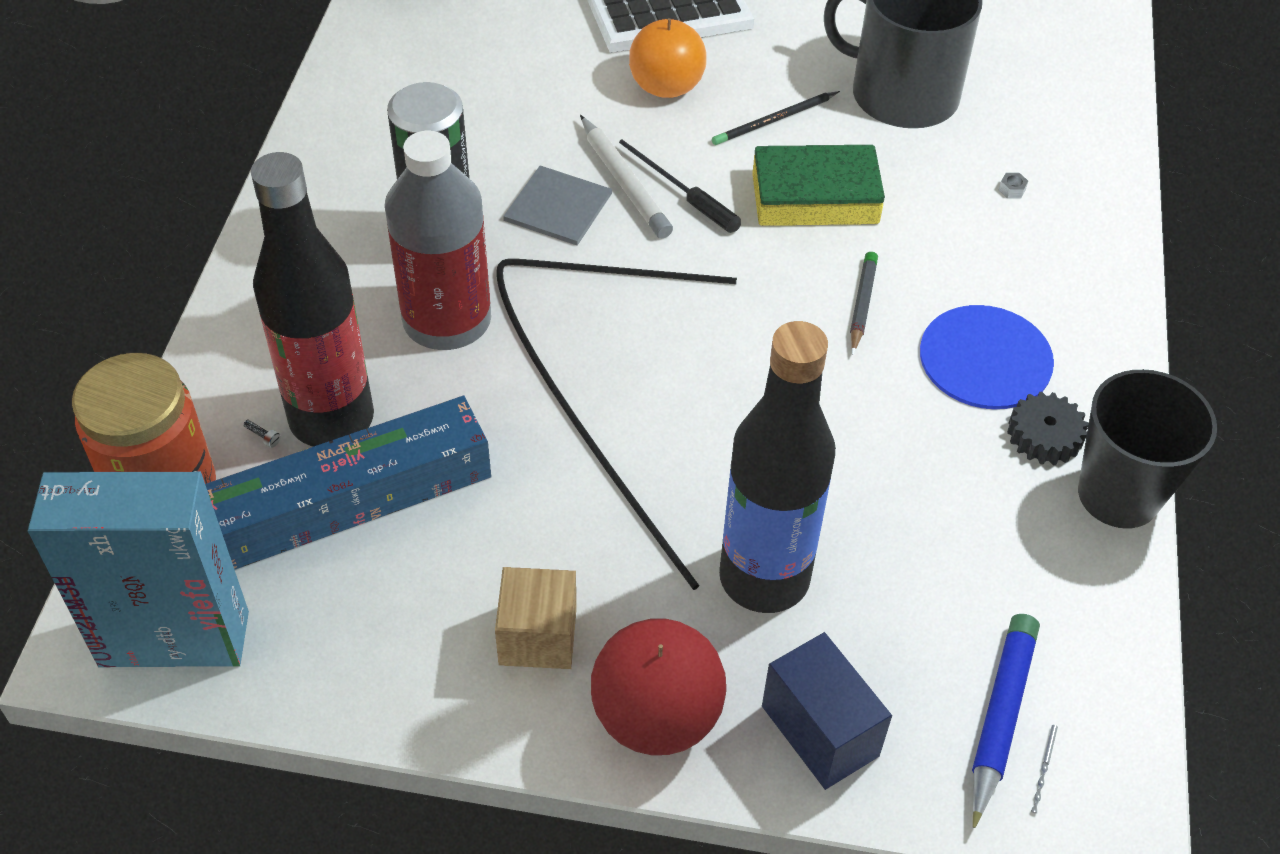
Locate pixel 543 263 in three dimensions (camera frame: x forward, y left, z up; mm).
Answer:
(1184, 73, 124)

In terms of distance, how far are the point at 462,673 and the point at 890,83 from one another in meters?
0.61

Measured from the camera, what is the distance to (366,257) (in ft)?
3.91

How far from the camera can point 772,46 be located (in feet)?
4.44

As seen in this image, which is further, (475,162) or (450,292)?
(475,162)

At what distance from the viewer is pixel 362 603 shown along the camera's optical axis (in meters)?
1.00

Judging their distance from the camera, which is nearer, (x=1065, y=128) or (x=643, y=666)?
(x=643, y=666)

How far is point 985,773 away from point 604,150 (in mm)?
585

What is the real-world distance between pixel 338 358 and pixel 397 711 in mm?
231

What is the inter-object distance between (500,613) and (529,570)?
0.115 feet

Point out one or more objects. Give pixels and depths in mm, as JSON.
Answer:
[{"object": "tile", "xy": [558, 205], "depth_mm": 1222}, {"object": "marker", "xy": [1003, 710], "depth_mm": 945}]

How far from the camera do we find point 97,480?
872 mm

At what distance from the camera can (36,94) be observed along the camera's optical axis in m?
2.40

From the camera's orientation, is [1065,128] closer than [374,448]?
No

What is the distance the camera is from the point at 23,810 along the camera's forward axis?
5.530 ft

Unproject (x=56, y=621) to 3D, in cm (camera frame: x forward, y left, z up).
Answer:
(99.1, 37.0, -12.3)

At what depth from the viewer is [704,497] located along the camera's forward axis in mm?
1060

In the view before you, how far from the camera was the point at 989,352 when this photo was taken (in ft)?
3.74
